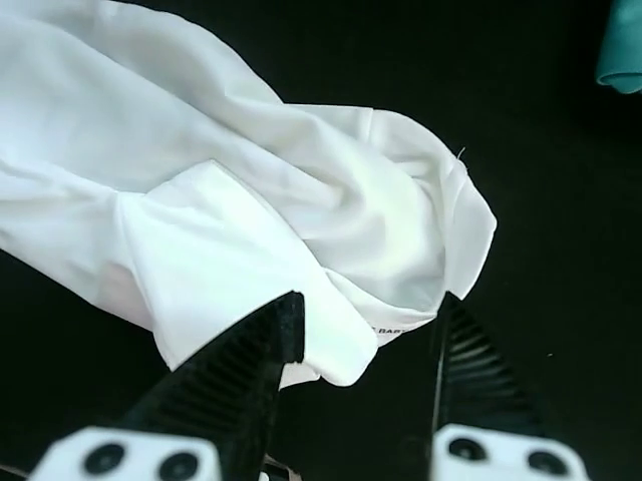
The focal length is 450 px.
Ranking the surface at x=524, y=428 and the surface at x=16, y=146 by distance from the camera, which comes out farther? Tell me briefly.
The surface at x=16, y=146.
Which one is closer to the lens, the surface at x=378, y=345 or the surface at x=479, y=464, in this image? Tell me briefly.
the surface at x=479, y=464
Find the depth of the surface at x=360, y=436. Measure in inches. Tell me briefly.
Close to 9 inches.
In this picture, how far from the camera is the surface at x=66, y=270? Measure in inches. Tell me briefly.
Looks like 8 inches.
